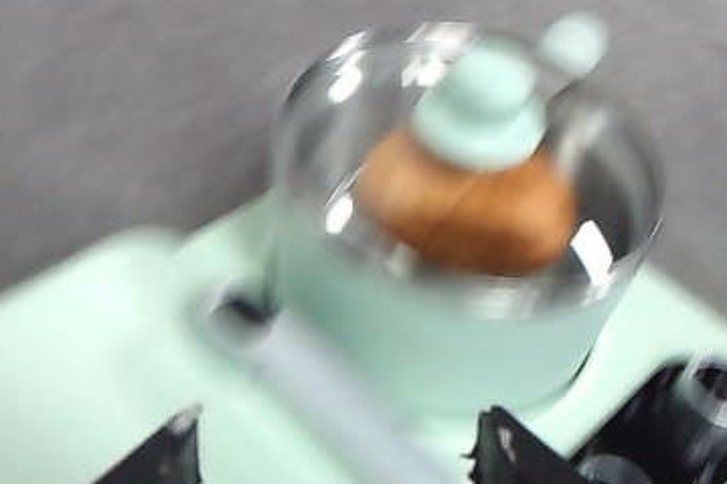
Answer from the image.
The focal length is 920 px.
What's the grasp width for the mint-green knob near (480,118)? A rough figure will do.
Somewhere near 0.05 meters.
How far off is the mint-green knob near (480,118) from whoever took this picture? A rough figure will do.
It's 0.34 meters away.
